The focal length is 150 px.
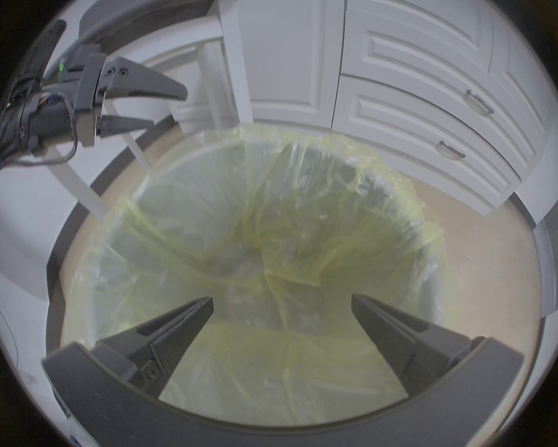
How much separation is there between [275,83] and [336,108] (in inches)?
8.08

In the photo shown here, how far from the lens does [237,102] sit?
0.654ft

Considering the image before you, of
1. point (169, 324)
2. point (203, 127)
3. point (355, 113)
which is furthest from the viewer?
point (203, 127)

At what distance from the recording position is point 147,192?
0.326 ft

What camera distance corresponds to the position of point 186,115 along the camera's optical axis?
0.57 meters

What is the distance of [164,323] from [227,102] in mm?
678

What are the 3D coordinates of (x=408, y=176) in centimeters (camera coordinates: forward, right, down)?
(42.9, 47.2, -17.1)

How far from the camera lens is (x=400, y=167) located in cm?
42.5

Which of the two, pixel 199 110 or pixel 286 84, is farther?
pixel 199 110

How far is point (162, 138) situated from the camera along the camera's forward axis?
0.72 m

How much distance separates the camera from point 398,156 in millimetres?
398

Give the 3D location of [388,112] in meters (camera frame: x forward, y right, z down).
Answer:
(0.306, 0.311, -0.314)

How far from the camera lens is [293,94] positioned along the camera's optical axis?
0.38 metres

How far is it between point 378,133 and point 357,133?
0.07 m

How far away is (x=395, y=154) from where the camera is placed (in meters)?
0.40

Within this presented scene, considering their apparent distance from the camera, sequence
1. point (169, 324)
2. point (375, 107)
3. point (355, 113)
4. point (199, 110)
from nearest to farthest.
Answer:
point (169, 324) < point (375, 107) < point (355, 113) < point (199, 110)

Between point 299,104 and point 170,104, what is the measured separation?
2.168 feet

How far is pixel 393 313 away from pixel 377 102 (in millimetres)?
500

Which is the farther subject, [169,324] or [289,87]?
[289,87]

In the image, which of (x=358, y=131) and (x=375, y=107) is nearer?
(x=375, y=107)

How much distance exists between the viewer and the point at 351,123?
387 mm

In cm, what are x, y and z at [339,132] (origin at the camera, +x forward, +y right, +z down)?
(43.3, 20.1, -30.0)

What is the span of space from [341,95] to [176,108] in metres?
0.75
